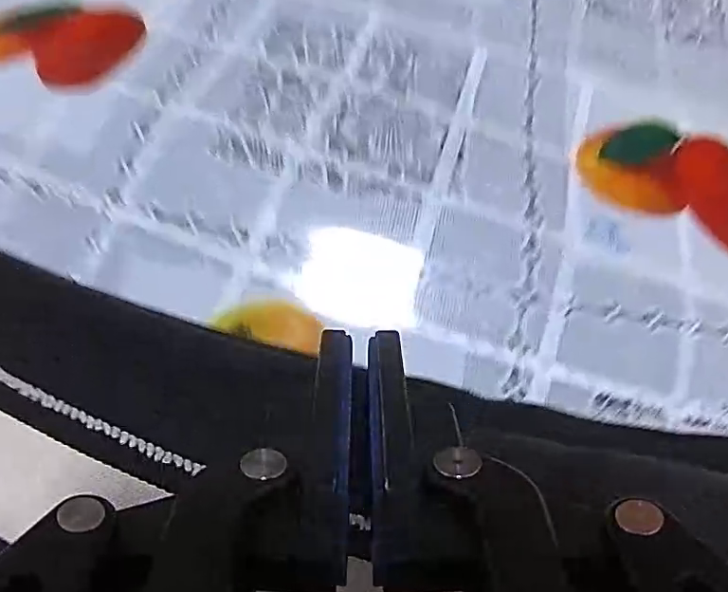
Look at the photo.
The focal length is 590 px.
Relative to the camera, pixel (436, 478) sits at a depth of 0.08 meters.
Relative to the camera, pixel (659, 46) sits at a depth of 0.21 meters.
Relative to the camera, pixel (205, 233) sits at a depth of 0.16 meters.
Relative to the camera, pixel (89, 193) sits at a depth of 0.16 meters.
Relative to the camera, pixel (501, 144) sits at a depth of 0.18 meters.
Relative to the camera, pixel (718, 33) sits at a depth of 0.22 meters.
